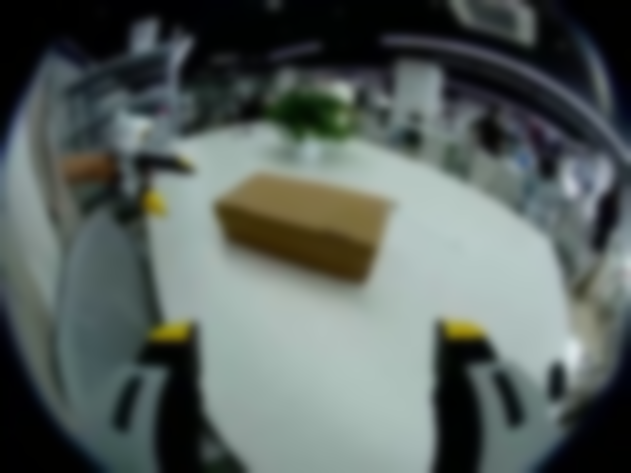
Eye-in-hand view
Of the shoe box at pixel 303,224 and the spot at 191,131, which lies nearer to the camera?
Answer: shoe box at pixel 303,224
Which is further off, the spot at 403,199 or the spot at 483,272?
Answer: spot at 403,199
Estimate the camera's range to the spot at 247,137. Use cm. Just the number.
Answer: 119.8
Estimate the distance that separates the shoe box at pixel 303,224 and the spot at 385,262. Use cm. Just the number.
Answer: 18.3
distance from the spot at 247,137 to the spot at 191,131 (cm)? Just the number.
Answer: 435.3
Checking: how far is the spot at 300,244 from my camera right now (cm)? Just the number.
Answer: 33.1
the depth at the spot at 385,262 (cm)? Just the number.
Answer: 38.1
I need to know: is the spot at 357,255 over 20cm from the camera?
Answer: Yes.
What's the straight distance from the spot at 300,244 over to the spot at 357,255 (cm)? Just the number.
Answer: 9.4
